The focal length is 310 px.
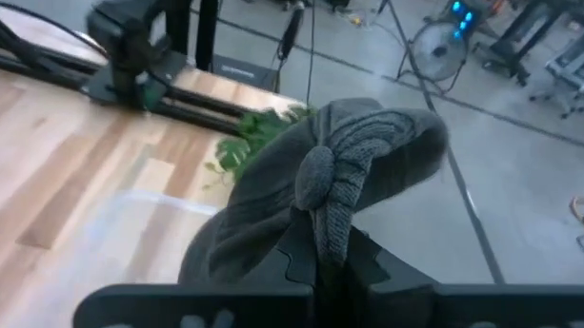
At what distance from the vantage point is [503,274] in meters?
1.747

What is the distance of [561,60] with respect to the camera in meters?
3.483

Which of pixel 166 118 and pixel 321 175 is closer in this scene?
pixel 321 175

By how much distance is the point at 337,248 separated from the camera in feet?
0.254

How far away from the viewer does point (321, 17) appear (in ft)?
11.479

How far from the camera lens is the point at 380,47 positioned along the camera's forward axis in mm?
3412

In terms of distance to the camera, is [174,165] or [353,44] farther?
[353,44]

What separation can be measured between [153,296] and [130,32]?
0.547 m

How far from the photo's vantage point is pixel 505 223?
205.0cm

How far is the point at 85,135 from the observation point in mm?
495

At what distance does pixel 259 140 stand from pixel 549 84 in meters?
4.523

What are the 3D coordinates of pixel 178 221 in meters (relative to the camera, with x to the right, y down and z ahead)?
(-0.166, 0.084, 0.448)

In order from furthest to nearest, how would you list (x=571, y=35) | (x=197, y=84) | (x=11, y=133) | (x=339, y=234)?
(x=571, y=35) > (x=197, y=84) > (x=11, y=133) > (x=339, y=234)

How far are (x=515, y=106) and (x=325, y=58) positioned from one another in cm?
221.9

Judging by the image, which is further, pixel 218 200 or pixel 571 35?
pixel 571 35

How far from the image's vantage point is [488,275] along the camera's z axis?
1.709 m

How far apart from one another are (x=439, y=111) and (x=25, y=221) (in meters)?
3.009

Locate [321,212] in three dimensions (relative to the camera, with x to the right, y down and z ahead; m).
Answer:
(0.008, 0.014, 0.087)

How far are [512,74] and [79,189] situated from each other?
4.768m

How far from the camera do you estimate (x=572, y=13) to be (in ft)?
11.094

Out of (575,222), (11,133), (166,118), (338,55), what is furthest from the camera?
(338,55)

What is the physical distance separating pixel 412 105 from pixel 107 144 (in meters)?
2.701

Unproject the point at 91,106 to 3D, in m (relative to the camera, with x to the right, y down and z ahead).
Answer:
(-0.354, -0.101, 0.539)
